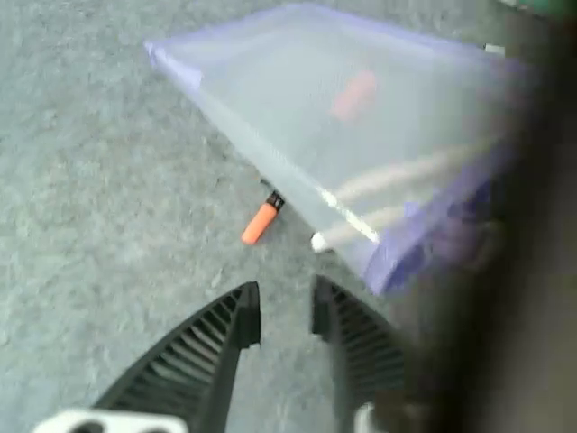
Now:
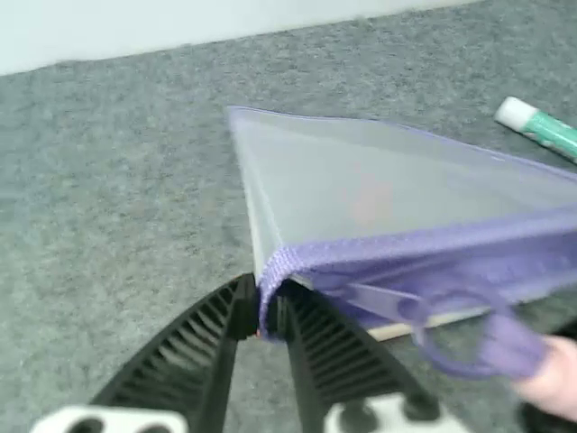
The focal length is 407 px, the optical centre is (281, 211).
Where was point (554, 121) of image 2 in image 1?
out of view
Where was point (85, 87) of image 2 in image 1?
[49, 7]
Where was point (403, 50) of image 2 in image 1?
out of view
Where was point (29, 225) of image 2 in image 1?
[19, 159]
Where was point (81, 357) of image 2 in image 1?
[91, 280]
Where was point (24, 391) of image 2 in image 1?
[44, 314]
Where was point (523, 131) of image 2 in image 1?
out of view
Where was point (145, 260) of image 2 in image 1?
[137, 183]
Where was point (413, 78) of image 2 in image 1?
out of view
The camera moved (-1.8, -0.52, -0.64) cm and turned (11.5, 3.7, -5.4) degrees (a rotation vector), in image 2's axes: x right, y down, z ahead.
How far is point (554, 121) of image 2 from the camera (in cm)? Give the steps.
In image 1: out of view, so can't triangulate
Depth by eye ≈ 24.8 cm
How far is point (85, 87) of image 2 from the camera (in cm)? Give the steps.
In image 1: (49, 7)
Lens distortion: small
With the camera's turn undone = (49, 7) rotated by (-11.5, -3.7, 5.4) degrees = (49, 75)
Disparity in x = 49 - 85 = -36 px
Pixels from centre = 49 - 281 = -232 px
Depth = (focal length · move right - pixels from centre · move ahead) / disparity = (407 · (-1.8) - (-232) · (-0.64)) / (-36) = (-732.6 - 148.48) / (-36) = -881.08 / (-36) = 24.5 cm
